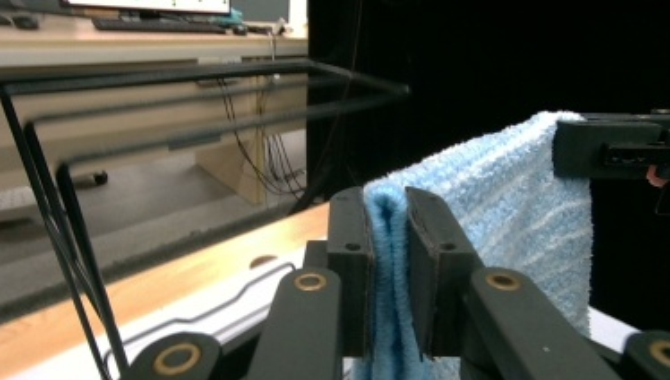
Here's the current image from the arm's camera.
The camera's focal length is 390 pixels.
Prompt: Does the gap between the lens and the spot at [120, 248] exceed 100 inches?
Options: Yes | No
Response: No

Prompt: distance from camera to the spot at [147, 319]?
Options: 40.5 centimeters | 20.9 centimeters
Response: 40.5 centimeters

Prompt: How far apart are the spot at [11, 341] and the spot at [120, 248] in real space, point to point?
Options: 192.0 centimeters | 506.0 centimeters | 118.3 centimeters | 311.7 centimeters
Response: 118.3 centimeters

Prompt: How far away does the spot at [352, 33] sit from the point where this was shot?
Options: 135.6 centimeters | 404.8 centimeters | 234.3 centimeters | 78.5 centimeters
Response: 135.6 centimeters

